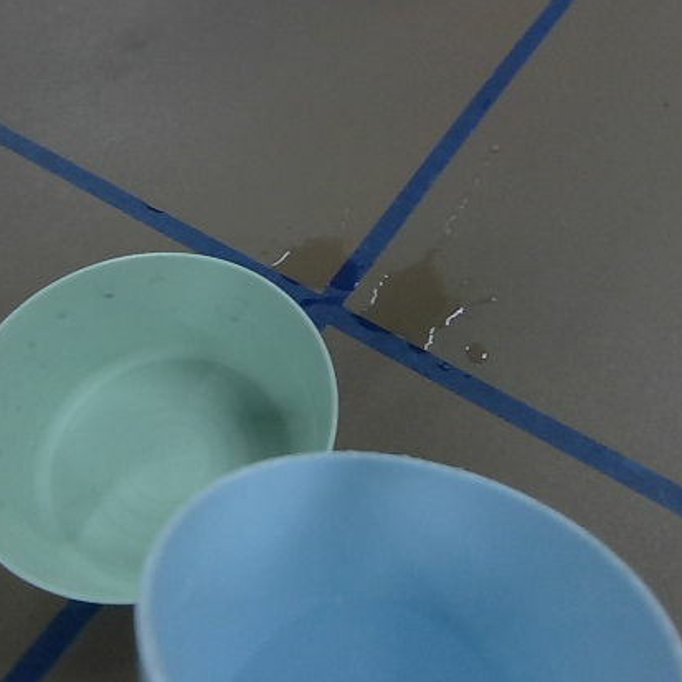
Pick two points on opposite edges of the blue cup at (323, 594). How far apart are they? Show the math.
Actual span ≈ 9.6 cm
Opposite edges: (141, 594), (651, 594)
Apparent span = 651 − 141 = 510 px
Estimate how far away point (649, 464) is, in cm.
26.2
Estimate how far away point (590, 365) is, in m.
0.28
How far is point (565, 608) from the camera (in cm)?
15.1
